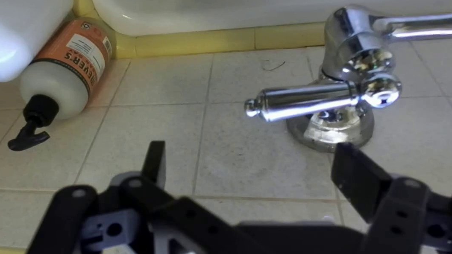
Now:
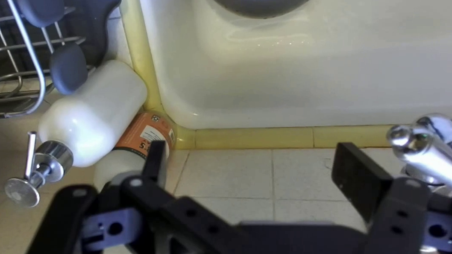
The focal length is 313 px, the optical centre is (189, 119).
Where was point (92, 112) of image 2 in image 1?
out of view
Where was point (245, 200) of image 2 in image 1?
[179, 106]
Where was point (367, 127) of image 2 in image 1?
[309, 25]
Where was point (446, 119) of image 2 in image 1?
[359, 11]
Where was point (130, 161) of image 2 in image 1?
[54, 73]
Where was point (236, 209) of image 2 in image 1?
[168, 115]
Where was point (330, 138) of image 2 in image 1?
[272, 38]
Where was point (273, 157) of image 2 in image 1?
[213, 62]
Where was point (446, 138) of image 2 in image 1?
[353, 30]
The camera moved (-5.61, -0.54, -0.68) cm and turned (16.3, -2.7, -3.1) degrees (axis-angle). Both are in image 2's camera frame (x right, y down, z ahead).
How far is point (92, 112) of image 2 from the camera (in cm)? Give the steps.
Same point in image 1: out of view, so can't triangulate
Depth by eye ≈ 29.0 cm
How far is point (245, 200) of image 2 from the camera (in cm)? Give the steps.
Same point in image 1: (179, 106)
Lens distortion: small
Corrected for the turn = (179, 106) rotated by (-16.3, 2.7, 3.1) degrees = (192, 196)
Shift in x = 192 - 245 = -53 px
Pixels from centre = 192 - 189 = 3 px
Depth = (focal length · move right - pixels from centre · move ahead) / shift = (313 · (-5.61) - 3 · (-0.68)) / (-53) = (-1755.93 - (-2.04)) / (-53) = -1753.89 / (-53) = 33.1 cm
